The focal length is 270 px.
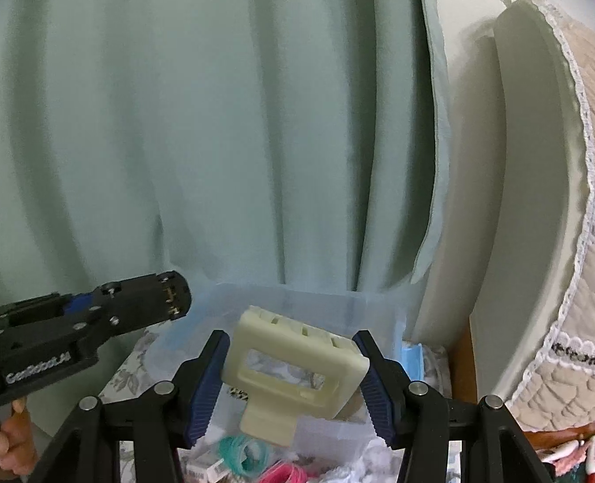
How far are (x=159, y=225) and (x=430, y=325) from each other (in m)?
0.567

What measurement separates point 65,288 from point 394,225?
605mm

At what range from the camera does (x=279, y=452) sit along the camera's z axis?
0.299m

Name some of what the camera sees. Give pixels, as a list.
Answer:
- cream plastic clip (296, 377)

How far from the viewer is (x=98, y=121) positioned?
0.356 meters

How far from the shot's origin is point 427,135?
285 millimetres

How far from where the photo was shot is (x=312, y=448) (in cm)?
26.1

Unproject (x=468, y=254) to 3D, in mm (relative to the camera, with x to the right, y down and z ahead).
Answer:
(252, 14, 342)

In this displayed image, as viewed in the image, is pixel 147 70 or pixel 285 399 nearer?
pixel 285 399

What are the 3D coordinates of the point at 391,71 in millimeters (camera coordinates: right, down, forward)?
(100, -181, 232)

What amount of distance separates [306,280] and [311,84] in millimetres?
283

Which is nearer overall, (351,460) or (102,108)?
(351,460)

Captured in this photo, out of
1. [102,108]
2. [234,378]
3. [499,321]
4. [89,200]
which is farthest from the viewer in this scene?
[89,200]

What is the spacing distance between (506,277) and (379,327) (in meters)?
0.190

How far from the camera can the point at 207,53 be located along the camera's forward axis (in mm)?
296

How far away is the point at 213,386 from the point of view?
0.089m

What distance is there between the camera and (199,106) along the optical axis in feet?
1.113

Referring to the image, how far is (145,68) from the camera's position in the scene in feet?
1.026
